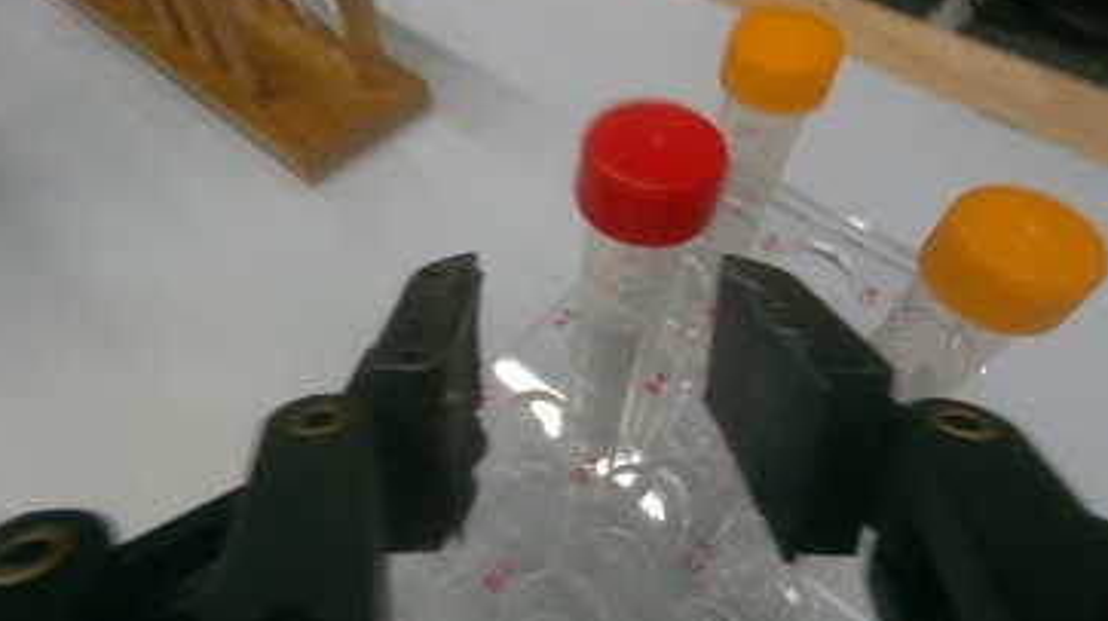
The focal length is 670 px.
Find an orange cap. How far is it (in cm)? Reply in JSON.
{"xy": [1011, 252], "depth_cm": 9.1}
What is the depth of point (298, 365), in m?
0.215
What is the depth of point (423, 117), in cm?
29.2
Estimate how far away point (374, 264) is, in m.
0.241
